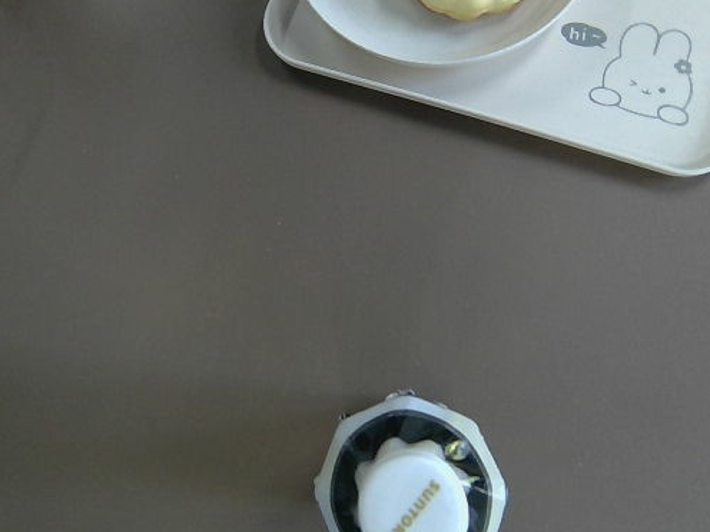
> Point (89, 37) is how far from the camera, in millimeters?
460 mm
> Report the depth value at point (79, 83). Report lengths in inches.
17.8 in
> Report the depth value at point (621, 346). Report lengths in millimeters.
390 mm
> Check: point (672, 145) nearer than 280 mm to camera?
No
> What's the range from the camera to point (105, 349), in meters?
0.413 m
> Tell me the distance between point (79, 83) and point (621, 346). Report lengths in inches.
15.5 in
